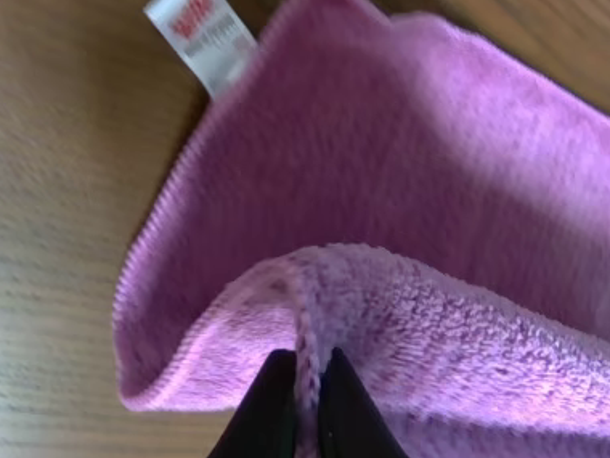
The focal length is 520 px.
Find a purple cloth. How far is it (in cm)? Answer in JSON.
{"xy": [390, 140], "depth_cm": 19.3}
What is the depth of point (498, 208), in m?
0.228
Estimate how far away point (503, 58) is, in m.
0.209
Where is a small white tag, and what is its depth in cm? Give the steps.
Position in the image: (193, 18)
Endpoints: (177, 50), (230, 9)
Span in the image = √((230 − 177)² + (50 − 9)²) = 67 px
Actual span ≈ 2.1 cm
Distance from the camera = focal length × actual span / span in the image = 520 × 2.1 / 67 = 16.3 cm
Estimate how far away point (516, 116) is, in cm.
21.9
